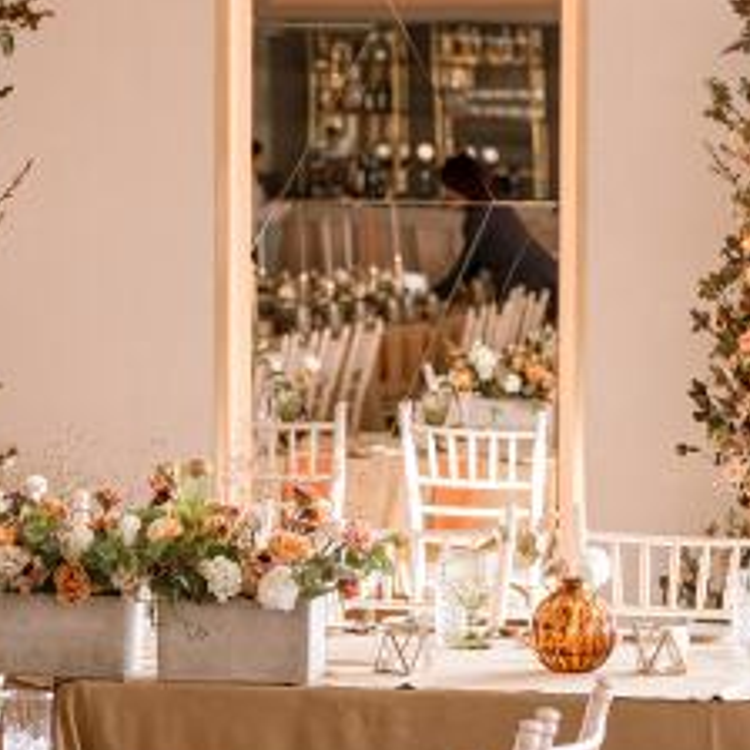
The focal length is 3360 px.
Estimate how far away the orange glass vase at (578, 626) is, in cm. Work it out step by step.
Edges: (571, 575), (571, 676)
True span ≈ 20.2 cm
Span in the image = 676 - 575 = 101 px
Depth = focal length · true span / span in the image = 3360 · 20.2 / 101 = 672.0 cm
